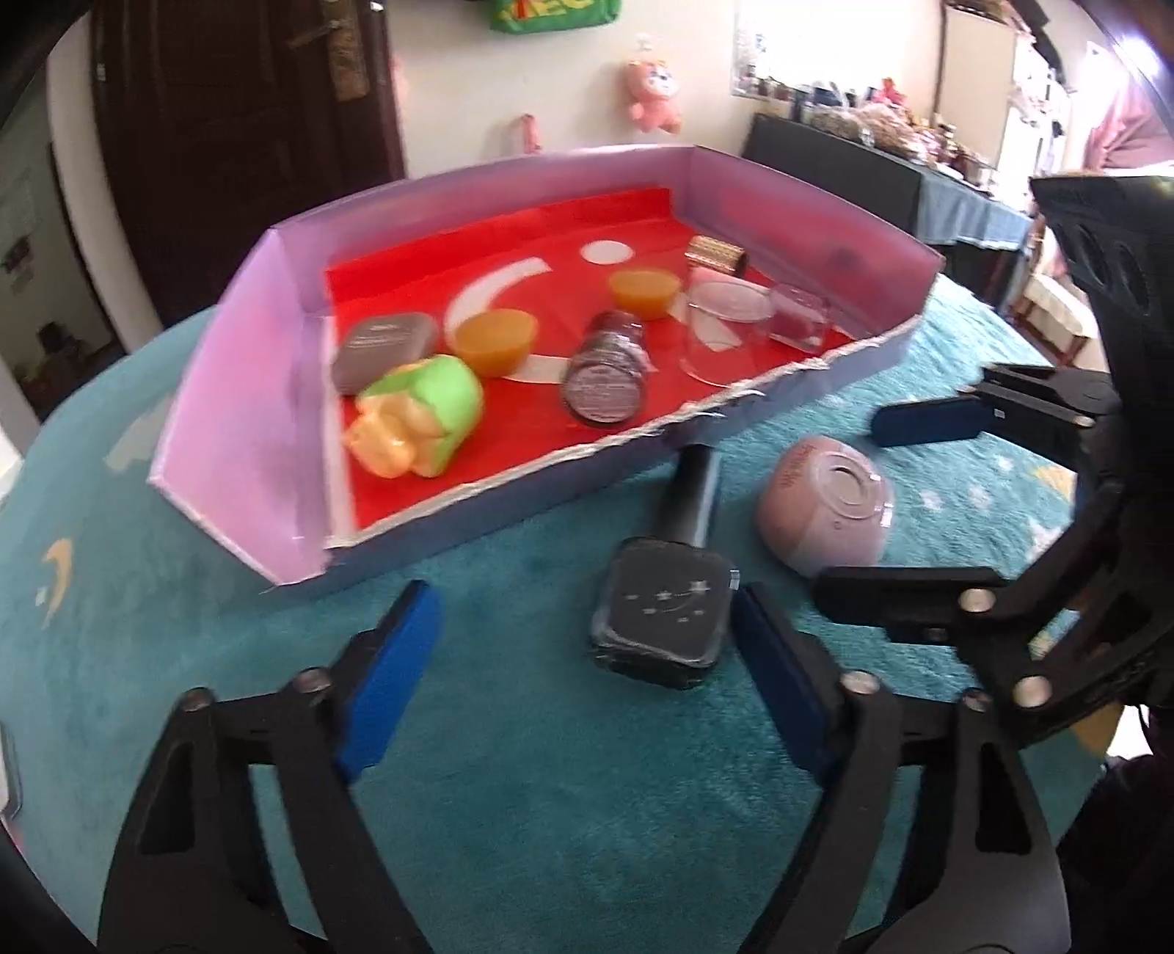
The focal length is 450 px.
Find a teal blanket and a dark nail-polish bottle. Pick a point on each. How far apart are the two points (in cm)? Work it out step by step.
Teal blanket: pixel (513, 807), depth ≈ 8.8 cm
Dark nail-polish bottle: pixel (664, 621), depth ≈ 10.4 cm
Gap in the image plane ≈ 6.0 cm
Depth gap = 10.4 - 8.8 = 1.6 cm
Distance = √(gap in the image plane² + depth gap²) = √(6.0² + 1.6²) = 6.2 cm
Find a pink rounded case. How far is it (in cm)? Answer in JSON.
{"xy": [825, 509], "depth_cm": 11.7}
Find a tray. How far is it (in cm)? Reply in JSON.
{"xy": [243, 410], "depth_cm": 12.8}
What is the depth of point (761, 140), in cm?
109.0
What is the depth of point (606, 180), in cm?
27.4
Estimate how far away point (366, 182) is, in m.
0.68
